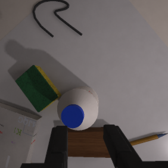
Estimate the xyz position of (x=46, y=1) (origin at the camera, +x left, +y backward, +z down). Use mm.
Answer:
(90, -356, -197)

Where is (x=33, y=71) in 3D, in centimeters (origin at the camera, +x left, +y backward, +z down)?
(11.2, -33.1, -2.8)

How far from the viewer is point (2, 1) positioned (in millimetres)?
372

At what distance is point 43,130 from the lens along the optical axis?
372mm

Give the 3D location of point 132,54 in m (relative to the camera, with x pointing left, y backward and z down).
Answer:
(-0.102, -0.348, -0.064)

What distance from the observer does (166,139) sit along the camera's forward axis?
34.7 centimetres

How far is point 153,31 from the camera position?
342 mm

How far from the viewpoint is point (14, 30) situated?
371mm

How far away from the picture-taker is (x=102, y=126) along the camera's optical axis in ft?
1.176

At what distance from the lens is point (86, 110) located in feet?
0.736

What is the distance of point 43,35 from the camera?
0.364 m

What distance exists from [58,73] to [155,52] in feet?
0.712

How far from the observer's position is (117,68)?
351 millimetres
